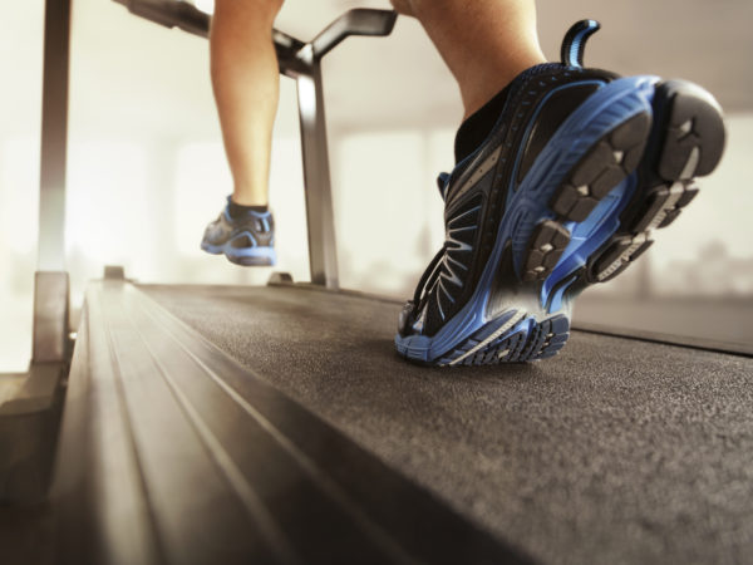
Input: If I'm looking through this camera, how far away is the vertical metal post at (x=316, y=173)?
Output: 170 centimeters
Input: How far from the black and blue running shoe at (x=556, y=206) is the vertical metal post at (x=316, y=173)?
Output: 141 centimeters
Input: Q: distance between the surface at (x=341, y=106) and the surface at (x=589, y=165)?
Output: 206 centimeters
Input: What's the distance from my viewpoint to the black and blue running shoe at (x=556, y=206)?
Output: 35 centimeters
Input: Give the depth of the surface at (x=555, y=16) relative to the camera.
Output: 141 centimeters
